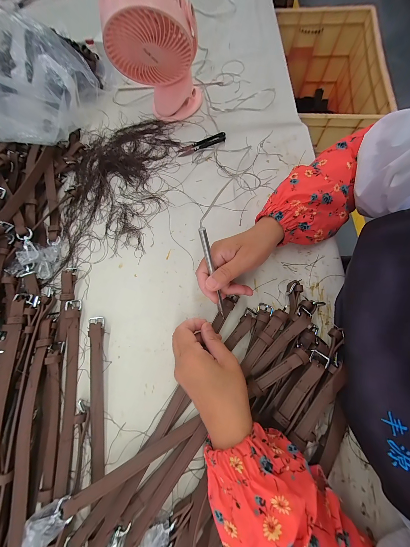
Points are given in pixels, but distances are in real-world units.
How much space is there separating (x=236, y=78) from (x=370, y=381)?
23.56 inches

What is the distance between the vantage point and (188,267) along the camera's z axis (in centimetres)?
32.4

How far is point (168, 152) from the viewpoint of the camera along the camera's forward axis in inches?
15.29

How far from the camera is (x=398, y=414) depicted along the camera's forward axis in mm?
165

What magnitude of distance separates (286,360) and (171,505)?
214mm

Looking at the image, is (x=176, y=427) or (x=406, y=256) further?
(x=176, y=427)

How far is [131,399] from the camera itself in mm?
272

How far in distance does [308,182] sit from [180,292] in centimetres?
24.6

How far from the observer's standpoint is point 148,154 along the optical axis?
387mm

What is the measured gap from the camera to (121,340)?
0.297m

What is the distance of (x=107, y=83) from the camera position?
428 mm

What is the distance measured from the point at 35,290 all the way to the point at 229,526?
1.280 ft

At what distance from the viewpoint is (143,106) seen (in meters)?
0.418

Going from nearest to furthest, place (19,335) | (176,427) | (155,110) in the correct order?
1. (176,427)
2. (19,335)
3. (155,110)

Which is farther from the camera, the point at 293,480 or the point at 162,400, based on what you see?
the point at 162,400

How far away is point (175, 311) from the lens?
305mm

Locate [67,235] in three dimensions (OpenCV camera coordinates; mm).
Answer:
(-253, -70, 352)

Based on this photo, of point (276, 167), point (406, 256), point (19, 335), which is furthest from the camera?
point (276, 167)

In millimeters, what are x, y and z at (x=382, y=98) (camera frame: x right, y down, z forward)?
(767, -757, 832)

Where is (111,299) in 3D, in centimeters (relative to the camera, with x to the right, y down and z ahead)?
(-15.4, 4.3, 31.7)

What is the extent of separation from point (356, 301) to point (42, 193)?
1.728 ft

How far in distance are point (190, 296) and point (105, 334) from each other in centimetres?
14.5

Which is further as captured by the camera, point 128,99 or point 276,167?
point 128,99
